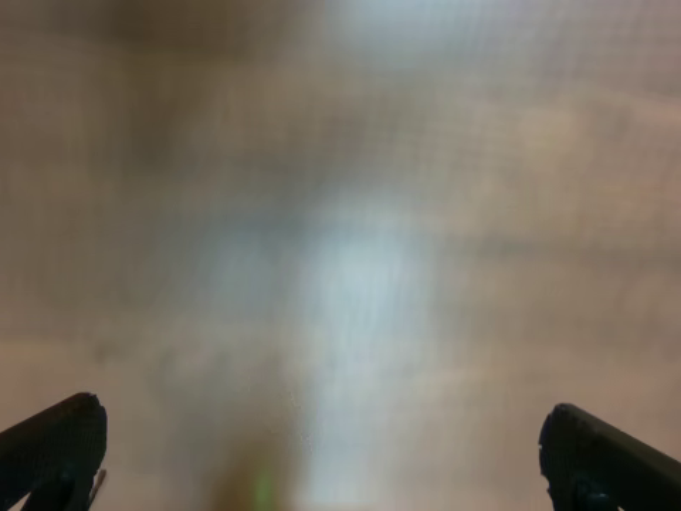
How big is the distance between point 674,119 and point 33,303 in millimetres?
319

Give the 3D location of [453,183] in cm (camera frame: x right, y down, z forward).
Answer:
(5.2, -3.3, 21.3)

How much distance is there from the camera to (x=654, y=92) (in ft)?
0.647

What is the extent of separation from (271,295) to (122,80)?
0.394 feet

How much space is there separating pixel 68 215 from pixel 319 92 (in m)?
0.130

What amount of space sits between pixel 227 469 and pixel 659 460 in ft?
0.966

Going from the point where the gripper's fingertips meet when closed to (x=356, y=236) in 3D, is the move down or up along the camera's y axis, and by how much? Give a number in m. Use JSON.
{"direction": "up", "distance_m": 0.043}

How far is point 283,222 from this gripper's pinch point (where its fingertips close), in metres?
0.135

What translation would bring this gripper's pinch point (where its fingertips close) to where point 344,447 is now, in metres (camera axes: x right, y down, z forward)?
(0.006, 0.093, 0.208)

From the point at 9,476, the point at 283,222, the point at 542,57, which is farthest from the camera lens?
the point at 283,222

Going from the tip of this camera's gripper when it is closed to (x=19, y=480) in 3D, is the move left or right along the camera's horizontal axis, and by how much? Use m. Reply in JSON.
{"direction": "left", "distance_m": 0.045}

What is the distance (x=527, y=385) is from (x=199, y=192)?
22.0 cm

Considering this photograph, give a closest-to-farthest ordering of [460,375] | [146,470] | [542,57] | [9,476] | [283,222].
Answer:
[9,476]
[542,57]
[283,222]
[460,375]
[146,470]

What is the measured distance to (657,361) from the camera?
0.906ft

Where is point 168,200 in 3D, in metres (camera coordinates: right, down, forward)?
(-0.080, -0.025, 0.210)

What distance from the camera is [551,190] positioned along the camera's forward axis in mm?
217

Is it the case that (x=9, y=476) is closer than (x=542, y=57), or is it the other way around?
(x=9, y=476)

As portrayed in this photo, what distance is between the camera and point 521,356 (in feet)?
0.884

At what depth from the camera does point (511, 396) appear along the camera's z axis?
0.285 metres

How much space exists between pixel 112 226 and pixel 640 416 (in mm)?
335

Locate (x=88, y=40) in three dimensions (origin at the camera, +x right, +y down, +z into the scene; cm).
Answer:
(-9.8, -8.4, 17.6)

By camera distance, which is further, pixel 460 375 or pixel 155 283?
pixel 460 375

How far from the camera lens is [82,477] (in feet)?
0.282

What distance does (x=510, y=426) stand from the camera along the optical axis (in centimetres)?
29.9

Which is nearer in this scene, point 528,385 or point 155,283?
point 155,283

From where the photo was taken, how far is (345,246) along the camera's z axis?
0.227 meters

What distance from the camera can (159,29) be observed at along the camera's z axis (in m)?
0.175
